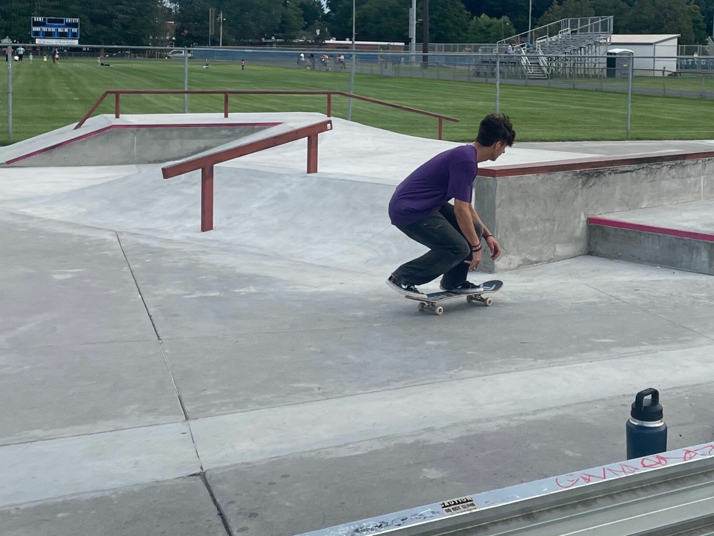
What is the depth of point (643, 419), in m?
3.74
